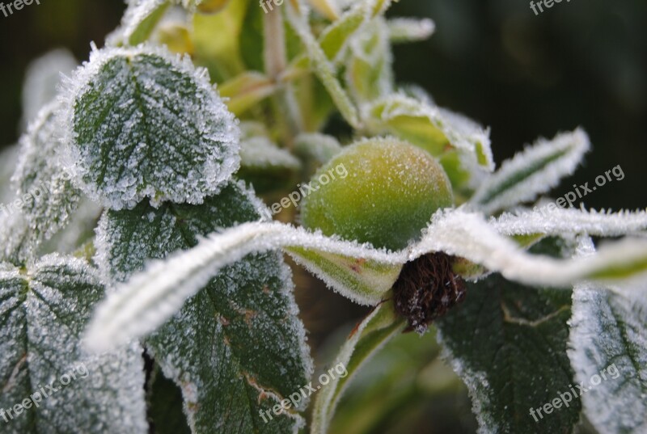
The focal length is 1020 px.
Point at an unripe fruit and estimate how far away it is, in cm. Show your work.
Location: (377, 193)
Edge pixels: (302, 208), (448, 180)
Apparent size = √((448 - 302)² + (208 - 180)²) = 149 px
Real size ≈ 2.0 cm
Depth = focal length × real size / apparent size = 1020 × 2.0 / 149 = 13.7 cm
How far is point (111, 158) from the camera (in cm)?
13.3
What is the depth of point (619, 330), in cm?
13.5
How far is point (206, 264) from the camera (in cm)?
11.2
